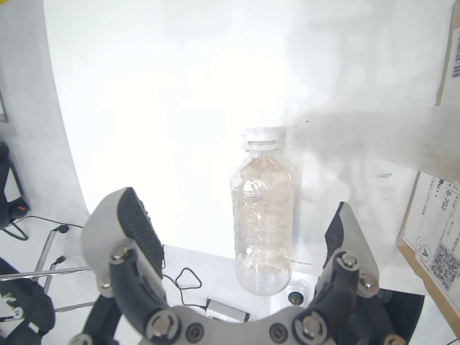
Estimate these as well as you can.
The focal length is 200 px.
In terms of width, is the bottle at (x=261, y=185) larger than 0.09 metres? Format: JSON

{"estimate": false}

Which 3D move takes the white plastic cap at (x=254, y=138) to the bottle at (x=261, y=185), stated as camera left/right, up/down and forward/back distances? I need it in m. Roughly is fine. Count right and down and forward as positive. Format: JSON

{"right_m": 0.01, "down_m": 0.04, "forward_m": 0.01}

